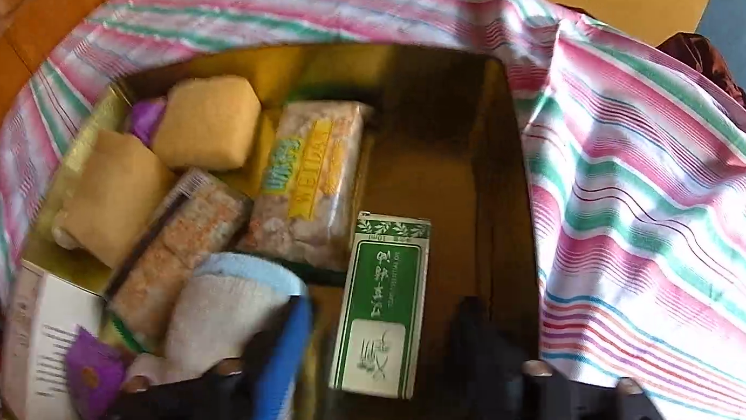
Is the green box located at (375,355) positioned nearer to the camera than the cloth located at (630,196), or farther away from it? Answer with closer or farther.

closer

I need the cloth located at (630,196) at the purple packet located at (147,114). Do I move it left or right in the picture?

left

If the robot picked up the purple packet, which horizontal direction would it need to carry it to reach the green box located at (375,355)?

right

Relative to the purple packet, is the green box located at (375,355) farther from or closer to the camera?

closer

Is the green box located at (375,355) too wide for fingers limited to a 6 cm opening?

no

